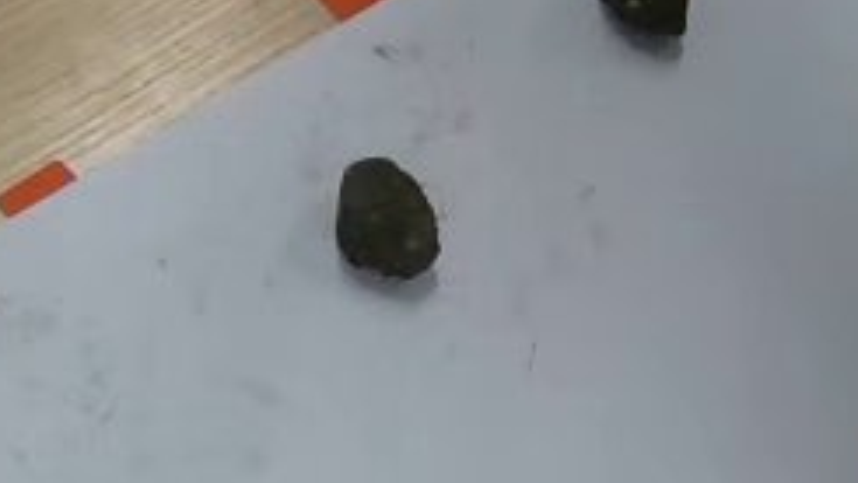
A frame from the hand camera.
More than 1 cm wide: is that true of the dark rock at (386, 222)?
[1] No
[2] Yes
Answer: [2]
